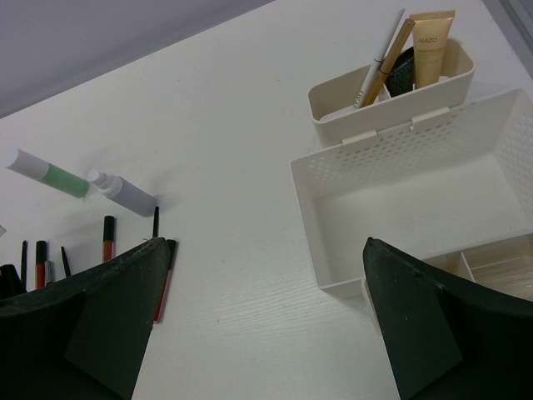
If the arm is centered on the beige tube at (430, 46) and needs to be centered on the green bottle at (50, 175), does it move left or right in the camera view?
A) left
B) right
A) left
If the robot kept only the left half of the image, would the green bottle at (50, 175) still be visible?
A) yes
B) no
A) yes
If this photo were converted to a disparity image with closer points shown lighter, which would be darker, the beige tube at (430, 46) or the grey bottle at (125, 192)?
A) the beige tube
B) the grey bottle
B) the grey bottle
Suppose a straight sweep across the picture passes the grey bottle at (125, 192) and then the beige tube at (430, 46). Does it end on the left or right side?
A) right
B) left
A) right
